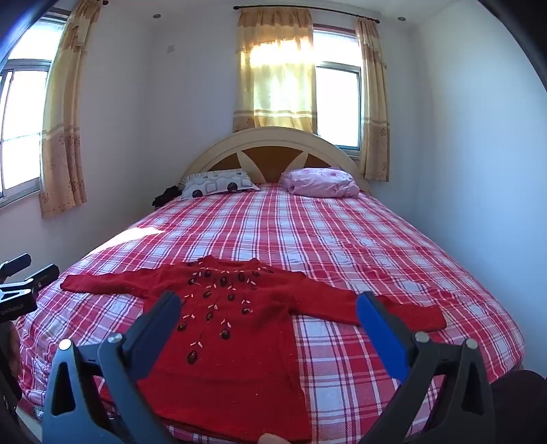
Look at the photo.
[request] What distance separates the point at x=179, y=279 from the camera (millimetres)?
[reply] 526 millimetres
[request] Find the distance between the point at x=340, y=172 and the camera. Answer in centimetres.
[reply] 169.8 centimetres
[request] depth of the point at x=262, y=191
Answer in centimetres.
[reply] 159.4 centimetres
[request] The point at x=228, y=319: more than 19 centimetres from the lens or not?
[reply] Yes
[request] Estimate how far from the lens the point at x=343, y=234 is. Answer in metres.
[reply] 0.880 metres
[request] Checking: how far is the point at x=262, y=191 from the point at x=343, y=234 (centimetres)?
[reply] 86.0 centimetres
